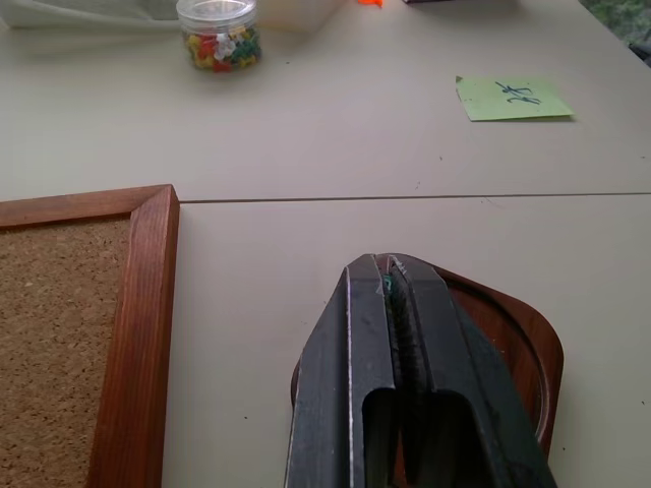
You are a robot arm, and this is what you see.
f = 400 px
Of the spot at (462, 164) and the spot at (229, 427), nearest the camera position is the spot at (229, 427).
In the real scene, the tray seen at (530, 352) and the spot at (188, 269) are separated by 0.16 m, point to point.
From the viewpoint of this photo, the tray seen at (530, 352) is 0.16 m away.
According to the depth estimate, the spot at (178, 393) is 0.16 m from the camera.
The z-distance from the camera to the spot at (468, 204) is 0.24 m.
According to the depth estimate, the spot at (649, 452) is 0.15 m from the camera.
